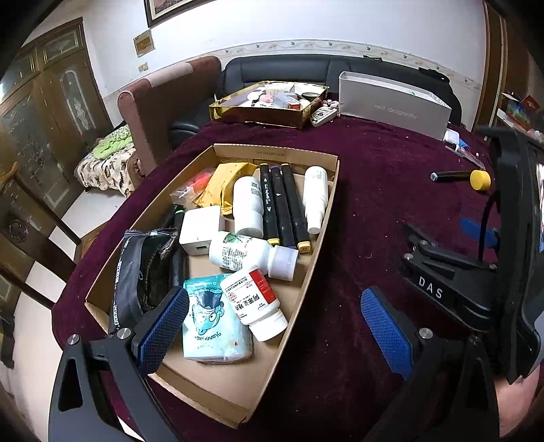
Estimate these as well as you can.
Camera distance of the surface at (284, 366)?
14.4 cm.

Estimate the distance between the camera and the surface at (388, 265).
19.3 cm.

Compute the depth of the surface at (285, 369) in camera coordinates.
14.2 cm.

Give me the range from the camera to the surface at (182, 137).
117.5 cm.

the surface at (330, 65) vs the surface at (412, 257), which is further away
The surface at (330, 65).

